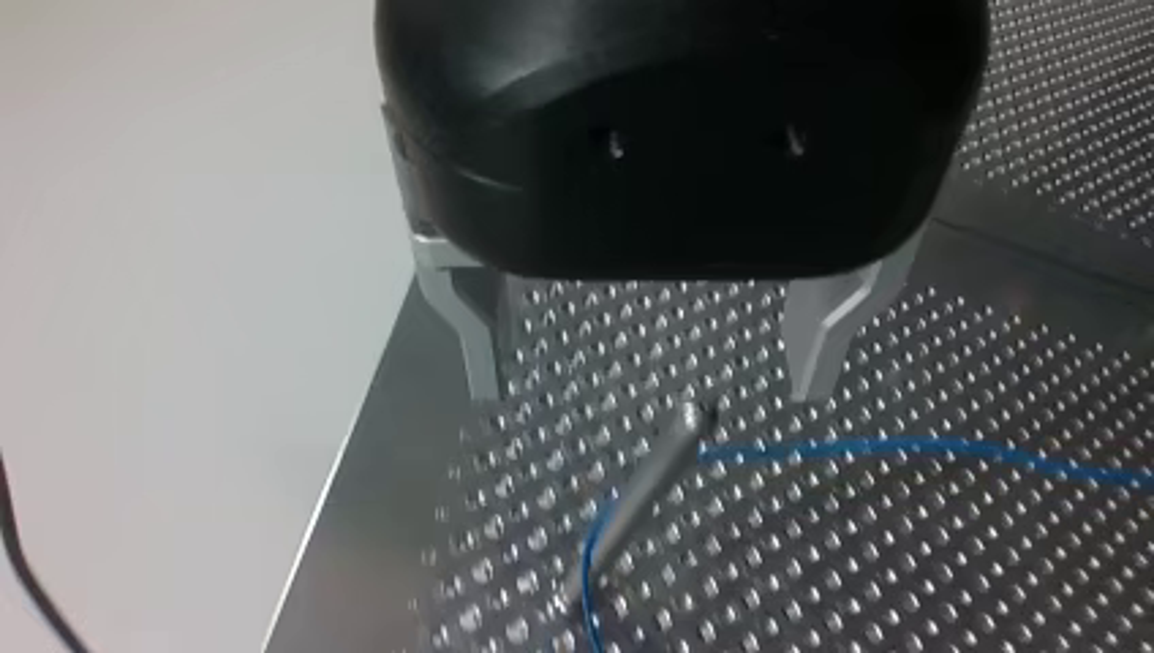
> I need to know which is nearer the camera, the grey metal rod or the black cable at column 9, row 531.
the grey metal rod
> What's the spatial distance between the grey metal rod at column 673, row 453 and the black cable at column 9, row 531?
around 25.6 cm
